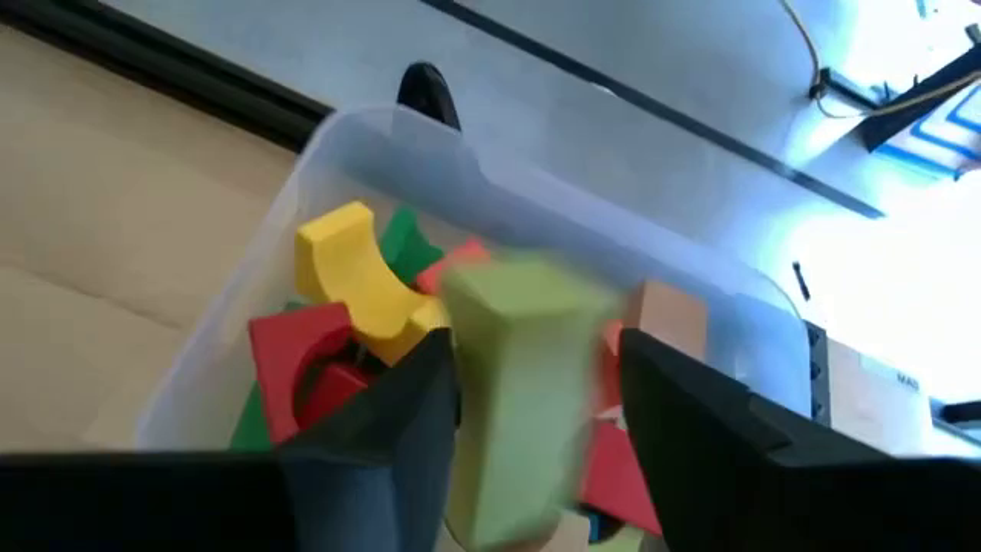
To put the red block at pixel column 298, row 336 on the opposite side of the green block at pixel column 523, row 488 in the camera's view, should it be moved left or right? right
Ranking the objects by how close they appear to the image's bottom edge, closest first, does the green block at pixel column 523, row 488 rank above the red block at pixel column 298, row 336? yes
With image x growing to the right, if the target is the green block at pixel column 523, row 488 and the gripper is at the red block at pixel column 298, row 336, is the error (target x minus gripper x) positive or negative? positive
